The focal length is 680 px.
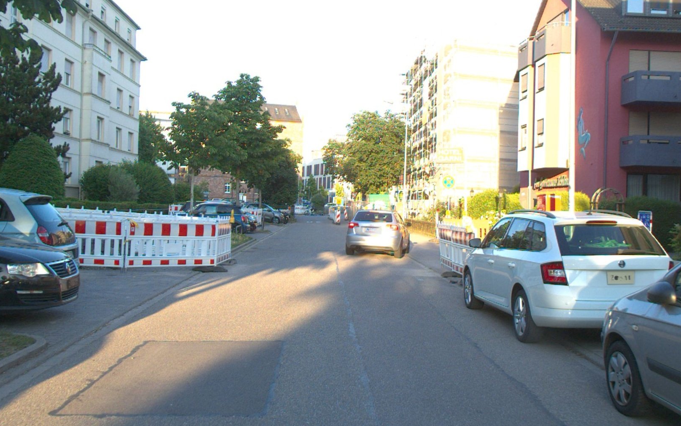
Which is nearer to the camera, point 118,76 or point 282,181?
point 118,76

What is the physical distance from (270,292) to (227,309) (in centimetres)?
192

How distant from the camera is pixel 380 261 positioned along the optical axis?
19.1 m

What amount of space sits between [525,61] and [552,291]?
32967mm

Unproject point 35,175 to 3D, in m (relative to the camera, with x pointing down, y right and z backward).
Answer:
(-1.43, -12.35, -27.48)

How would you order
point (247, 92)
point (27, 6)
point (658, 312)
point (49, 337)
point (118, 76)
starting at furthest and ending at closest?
point (118, 76), point (247, 92), point (49, 337), point (27, 6), point (658, 312)

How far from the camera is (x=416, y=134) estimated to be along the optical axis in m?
65.3

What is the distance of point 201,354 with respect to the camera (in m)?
6.76

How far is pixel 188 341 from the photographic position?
24.3 feet

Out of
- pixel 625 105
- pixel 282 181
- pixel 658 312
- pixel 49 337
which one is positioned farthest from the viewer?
pixel 282 181

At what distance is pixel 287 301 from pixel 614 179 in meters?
26.0

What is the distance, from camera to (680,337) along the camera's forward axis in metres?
4.57

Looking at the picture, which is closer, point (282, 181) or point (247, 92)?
point (247, 92)

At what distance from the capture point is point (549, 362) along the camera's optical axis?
22.9 ft

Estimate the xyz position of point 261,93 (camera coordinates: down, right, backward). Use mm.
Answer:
(-6496, -4529, -38857)

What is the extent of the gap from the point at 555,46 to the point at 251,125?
16362mm

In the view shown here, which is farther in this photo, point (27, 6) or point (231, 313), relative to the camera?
point (231, 313)

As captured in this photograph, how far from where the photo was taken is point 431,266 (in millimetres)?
17740

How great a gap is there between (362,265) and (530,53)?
25.0m

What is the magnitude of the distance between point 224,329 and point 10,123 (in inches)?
964

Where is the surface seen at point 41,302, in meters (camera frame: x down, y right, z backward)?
(0.98, -3.43, -7.82)

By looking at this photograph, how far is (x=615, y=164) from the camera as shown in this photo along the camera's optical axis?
32125mm

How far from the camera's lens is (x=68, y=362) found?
6443mm
